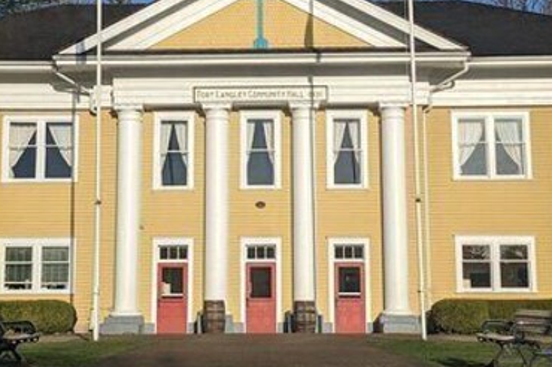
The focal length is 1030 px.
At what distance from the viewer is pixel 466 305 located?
2769 centimetres

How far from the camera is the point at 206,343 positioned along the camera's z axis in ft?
80.7

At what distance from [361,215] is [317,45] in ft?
16.7

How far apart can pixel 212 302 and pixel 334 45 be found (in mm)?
8144

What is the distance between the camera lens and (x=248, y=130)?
30273 mm

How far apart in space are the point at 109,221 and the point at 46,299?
280cm

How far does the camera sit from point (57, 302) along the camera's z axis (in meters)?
28.2

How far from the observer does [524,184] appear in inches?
1196

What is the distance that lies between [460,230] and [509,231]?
1428 mm

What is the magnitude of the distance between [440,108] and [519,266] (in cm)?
510

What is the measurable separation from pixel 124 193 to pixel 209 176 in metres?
2.48

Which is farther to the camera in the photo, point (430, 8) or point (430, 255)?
point (430, 8)

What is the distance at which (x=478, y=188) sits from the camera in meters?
30.4

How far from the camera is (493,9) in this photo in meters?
35.4

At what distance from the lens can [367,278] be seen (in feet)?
97.7

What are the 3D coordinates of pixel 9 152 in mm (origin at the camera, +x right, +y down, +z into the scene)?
(-7907, -913, 30655)

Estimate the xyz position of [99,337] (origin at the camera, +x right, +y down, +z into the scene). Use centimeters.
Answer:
(-459, 399, 2716)

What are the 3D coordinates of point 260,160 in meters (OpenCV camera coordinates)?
(-0.46, -0.68, 30.26)

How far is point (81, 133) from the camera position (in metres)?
30.6

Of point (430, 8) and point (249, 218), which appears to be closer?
point (249, 218)

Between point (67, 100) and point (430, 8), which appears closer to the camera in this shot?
point (67, 100)
